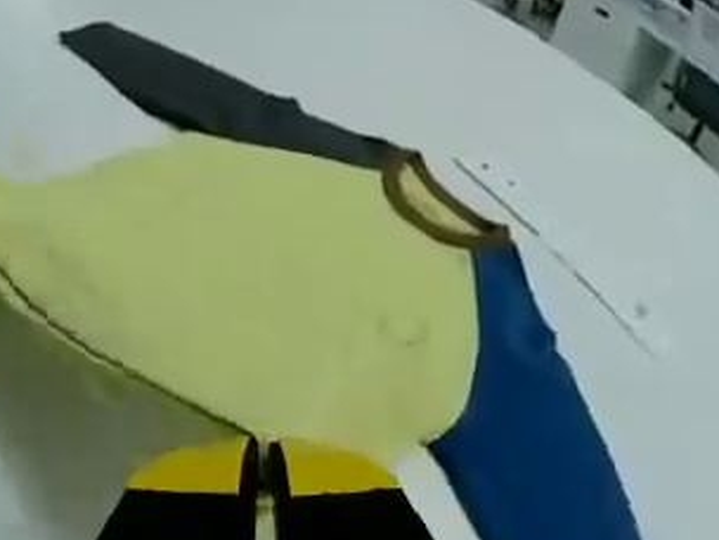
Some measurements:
What's the 3D distance the spot at [504, 155] to the spot at [497, 216]? About 4.9 in.
How far away does the spot at [497, 216] sit from the point where this was shot? About 19.0 in.
From the camera's point of view, is the spot at [668, 373] more than 39 in away? Reply YES or NO. NO.
Estimate depth: the spot at [60, 93]. About 17.4 in.
How much extra distance from the camera does the spot at [337, 283] have compared with the spot at [301, 356]? About 1.9 in.
